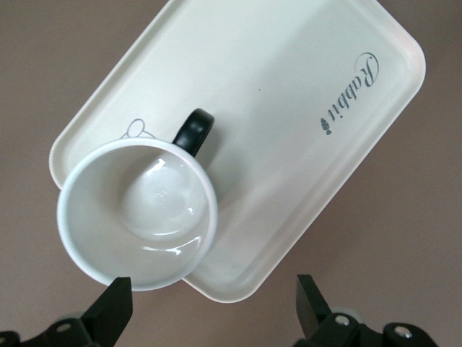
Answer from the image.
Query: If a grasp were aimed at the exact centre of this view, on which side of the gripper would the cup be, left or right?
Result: left
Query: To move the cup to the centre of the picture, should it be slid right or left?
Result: right
